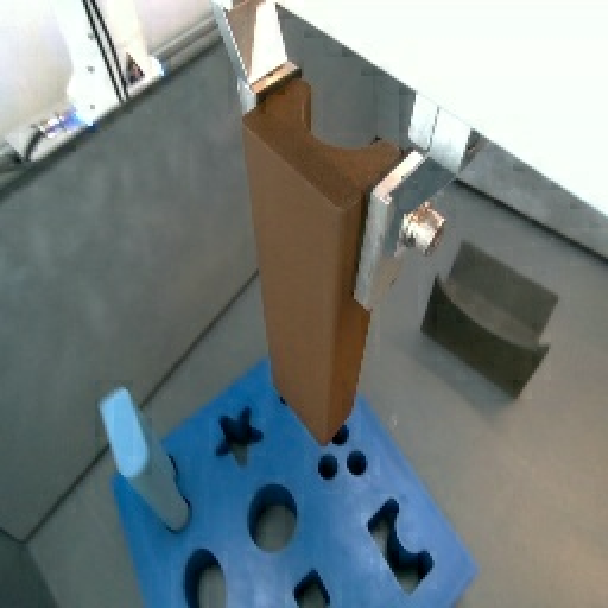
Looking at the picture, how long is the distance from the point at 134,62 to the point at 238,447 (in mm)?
462

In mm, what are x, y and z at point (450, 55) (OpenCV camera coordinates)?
(29, -36, 71)

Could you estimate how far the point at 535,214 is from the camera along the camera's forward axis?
531 millimetres

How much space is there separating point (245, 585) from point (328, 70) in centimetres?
53.8

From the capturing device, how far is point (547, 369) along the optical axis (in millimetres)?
428

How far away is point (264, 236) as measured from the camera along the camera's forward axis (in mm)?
151

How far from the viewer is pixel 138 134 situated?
1.408 ft

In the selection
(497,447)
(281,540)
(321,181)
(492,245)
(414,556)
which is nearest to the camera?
(321,181)

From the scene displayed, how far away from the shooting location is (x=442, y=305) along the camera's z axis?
16.32 inches

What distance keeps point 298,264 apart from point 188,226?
0.352m

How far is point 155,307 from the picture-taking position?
435 mm

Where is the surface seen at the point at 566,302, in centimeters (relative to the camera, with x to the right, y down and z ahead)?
(34.5, -0.4, 47.1)

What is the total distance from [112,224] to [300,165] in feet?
1.187

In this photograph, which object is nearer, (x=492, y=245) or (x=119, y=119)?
(x=119, y=119)

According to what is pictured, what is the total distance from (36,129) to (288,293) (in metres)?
0.654

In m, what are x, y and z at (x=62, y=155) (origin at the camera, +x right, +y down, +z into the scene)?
(-0.248, -0.120, 0.391)

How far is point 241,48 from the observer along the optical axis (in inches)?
4.85

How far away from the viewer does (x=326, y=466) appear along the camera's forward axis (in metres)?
0.358

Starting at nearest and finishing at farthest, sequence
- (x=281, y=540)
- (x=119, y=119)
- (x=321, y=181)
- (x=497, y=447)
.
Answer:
1. (x=321, y=181)
2. (x=281, y=540)
3. (x=497, y=447)
4. (x=119, y=119)

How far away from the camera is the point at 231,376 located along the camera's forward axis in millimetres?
442

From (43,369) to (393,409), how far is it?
36.6 cm

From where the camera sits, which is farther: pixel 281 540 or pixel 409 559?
pixel 281 540
